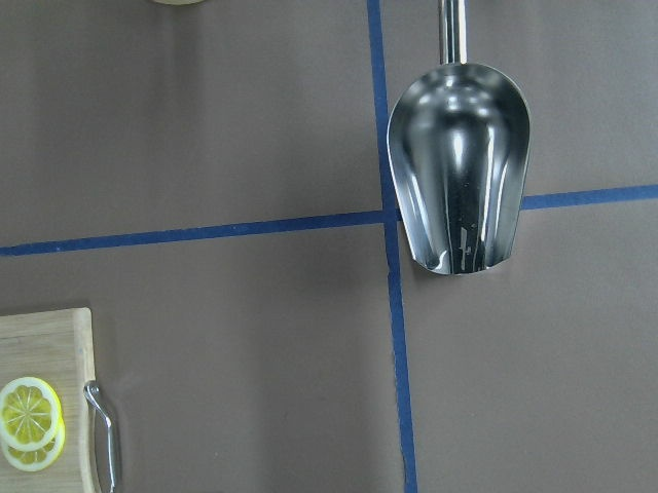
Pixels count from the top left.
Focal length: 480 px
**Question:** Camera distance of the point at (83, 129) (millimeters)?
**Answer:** Maybe 421 millimeters.

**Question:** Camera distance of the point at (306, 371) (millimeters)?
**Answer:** Maybe 377 millimeters.

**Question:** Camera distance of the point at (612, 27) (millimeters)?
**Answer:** Maybe 359 millimeters.

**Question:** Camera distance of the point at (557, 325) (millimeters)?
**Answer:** Maybe 351 millimeters.

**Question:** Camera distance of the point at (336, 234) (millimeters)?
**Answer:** Maybe 381 millimeters.

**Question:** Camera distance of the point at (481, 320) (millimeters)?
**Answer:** Maybe 359 millimeters.

